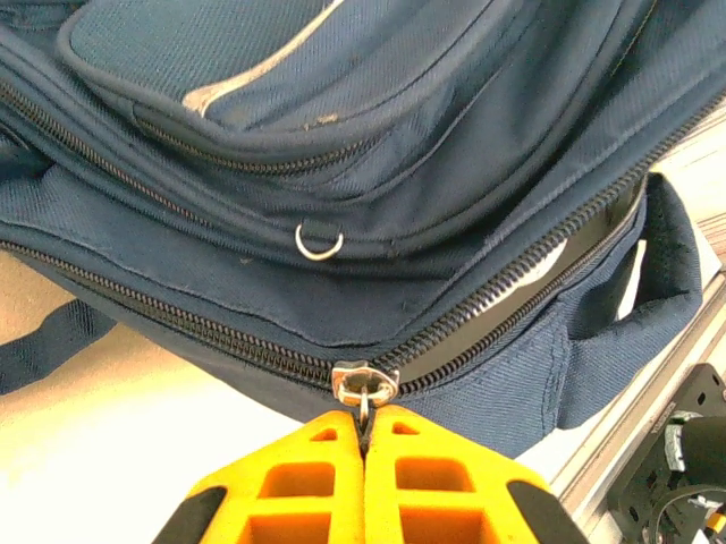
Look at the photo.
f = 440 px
How far away from the viewer does the spot at pixel (547, 203) sit? Round it.
roughly 10 cm
Depth check: is the spot at pixel (504, 472) in front of the spot at pixel (388, 251) from the camera's point of view? Write 1 for yes and 0 for no.
1
depth check: the spot at pixel (45, 526) vs the spot at pixel (678, 507), which is farther
the spot at pixel (678, 507)
What's the front-to-back distance from the spot at pixel (142, 251) to the spot at pixel (24, 349), relative to the camera? Round it.
roughly 7 cm
The spot at pixel (678, 507) is how far from the spot at pixel (45, 526)? Round it.
roughly 41 cm
